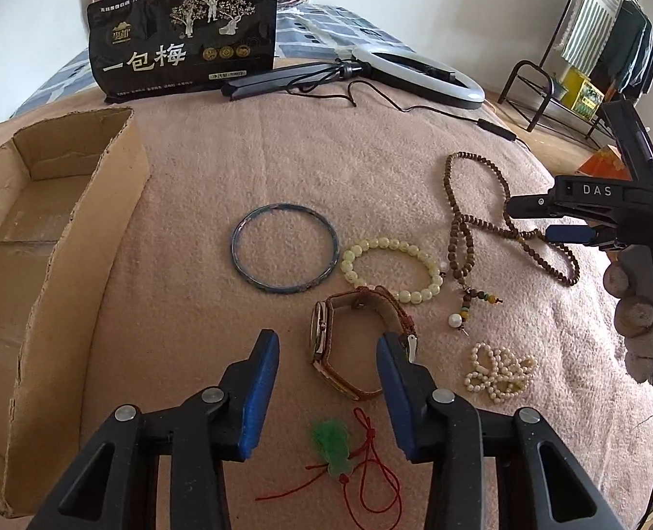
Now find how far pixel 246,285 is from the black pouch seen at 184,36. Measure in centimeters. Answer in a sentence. The vector from the black pouch seen at 184,36 to pixel 246,285 has a length of 30.3 centimeters.
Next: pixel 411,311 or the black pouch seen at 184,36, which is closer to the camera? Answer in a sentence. Of pixel 411,311 and the black pouch seen at 184,36, the camera is closer to pixel 411,311.
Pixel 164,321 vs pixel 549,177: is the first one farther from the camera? No.
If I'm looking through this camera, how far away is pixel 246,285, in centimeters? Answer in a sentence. The distance between the lens and pixel 246,285 is 17.0 centimeters.
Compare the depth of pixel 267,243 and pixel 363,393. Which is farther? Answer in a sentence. In this photo, of pixel 267,243 and pixel 363,393, the more distant one is pixel 267,243.
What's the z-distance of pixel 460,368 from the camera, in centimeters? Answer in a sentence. As far as I can tell, pixel 460,368 is 16.0 centimeters from the camera.
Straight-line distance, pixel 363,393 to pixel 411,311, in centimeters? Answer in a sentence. The vector from pixel 363,393 to pixel 411,311 has a length of 6.2 centimeters.
